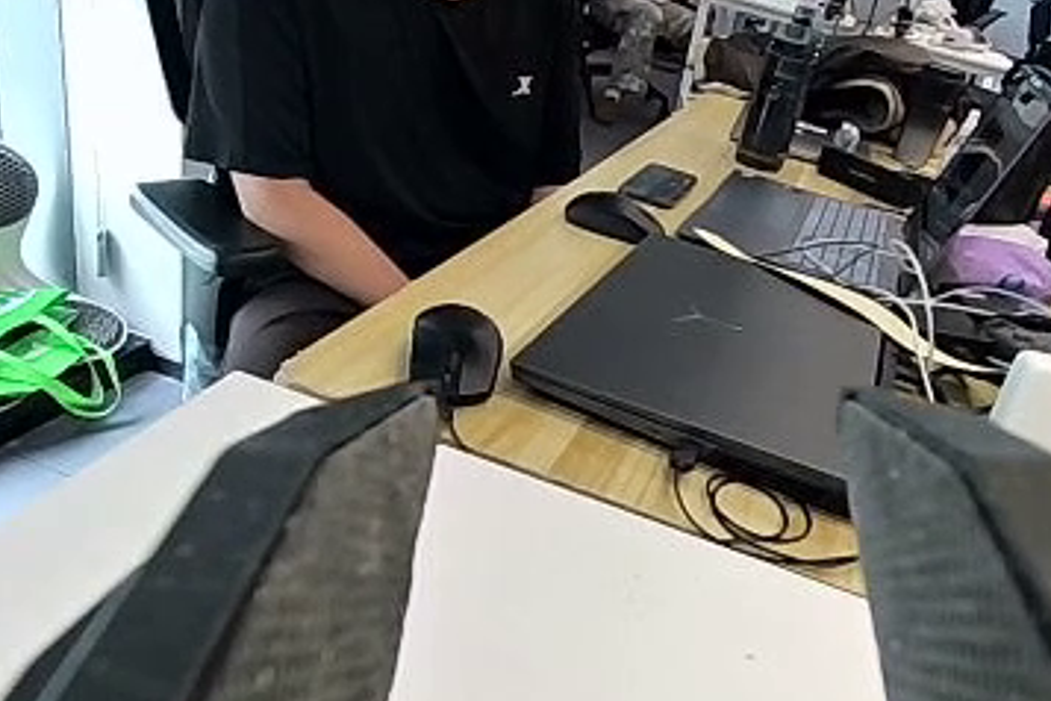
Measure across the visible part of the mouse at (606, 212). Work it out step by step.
True size ≈ 11.1 cm
Edge pixels: (569, 200), (664, 232)
Apparent size = sqrt((664 - 569)^2 + (232 - 200)^2) = 100 px
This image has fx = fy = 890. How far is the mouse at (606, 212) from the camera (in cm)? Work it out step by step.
Distance = focal length * true size / apparent size = 890 * 11.1 / 100 = 98.8 cm
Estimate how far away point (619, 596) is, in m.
0.44
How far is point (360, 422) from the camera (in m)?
0.08
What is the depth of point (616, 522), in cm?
48.8
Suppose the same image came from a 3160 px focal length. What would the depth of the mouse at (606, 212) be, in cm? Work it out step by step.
Distance = focal length * true size / apparent size = 3160 * 11.1 / 100 = 350.8 cm
